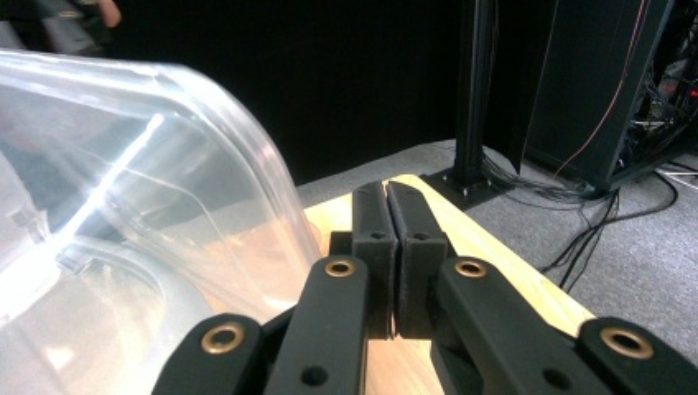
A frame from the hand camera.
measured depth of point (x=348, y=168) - 151.1 centimeters
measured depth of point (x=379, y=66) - 133.1 centimeters
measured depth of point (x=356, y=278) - 7.1 centimeters
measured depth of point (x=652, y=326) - 100.2 centimeters
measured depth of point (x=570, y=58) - 126.8 centimeters
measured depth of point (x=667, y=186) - 147.1 centimeters
